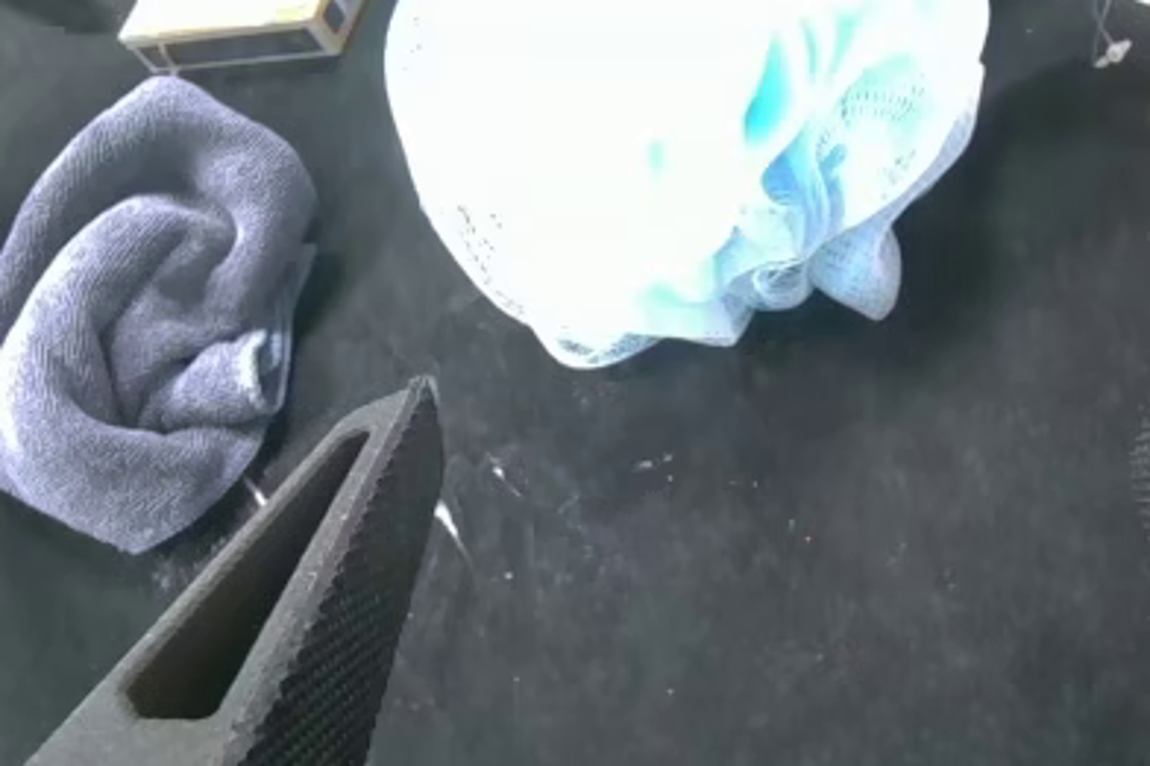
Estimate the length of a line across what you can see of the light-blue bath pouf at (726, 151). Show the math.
True size ≈ 12.6 cm
Edge pixels: (403, 151), (960, 151)
Size in pixels = 960 − 403 = 557 px
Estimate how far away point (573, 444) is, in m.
0.250
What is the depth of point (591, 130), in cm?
19.5
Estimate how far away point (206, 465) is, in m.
0.267
